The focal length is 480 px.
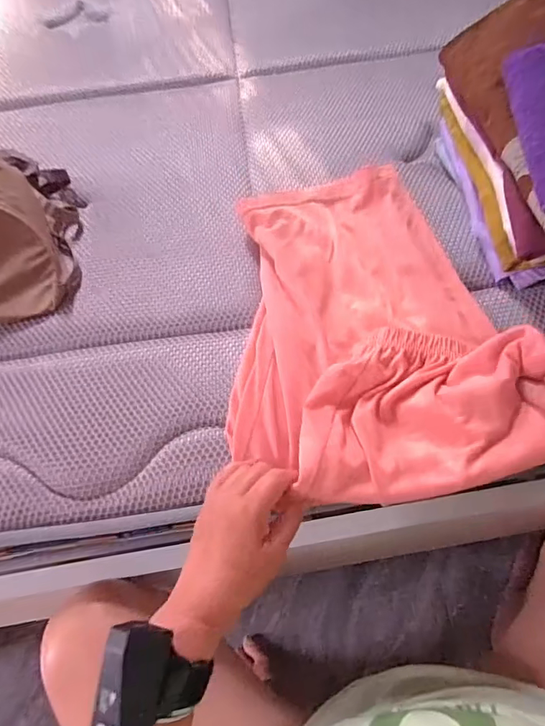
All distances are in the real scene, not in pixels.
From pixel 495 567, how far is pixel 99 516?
2.072 ft

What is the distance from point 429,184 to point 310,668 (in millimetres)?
768

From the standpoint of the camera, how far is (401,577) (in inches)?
30.67

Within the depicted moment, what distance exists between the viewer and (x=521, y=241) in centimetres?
43.1

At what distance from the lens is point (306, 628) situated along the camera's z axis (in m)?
0.78

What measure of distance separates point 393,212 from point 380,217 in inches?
0.61

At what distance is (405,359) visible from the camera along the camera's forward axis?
1.338 ft

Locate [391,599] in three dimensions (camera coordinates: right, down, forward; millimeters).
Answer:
(211, 414, 773)

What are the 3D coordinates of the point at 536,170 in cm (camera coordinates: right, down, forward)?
(22.7, -16.3, 39.4)

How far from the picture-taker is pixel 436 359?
1.331 feet

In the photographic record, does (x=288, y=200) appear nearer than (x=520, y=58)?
No

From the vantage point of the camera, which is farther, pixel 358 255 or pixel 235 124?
pixel 235 124

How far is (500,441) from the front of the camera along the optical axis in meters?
0.36

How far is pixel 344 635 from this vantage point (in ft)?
2.51

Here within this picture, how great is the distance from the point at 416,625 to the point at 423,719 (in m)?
0.50

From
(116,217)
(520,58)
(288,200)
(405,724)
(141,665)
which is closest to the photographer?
(141,665)

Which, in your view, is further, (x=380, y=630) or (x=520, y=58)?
(x=380, y=630)

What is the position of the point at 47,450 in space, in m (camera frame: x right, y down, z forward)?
(-0.205, 0.085, 0.472)

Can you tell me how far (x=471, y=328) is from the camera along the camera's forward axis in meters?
0.44

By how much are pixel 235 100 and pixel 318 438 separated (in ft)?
1.77

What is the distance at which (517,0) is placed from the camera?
1.485 feet

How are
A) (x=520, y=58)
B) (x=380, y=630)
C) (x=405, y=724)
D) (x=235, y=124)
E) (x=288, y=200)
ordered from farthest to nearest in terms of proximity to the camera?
(x=380, y=630) > (x=235, y=124) > (x=288, y=200) > (x=520, y=58) > (x=405, y=724)

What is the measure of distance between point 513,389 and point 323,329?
18.4 cm
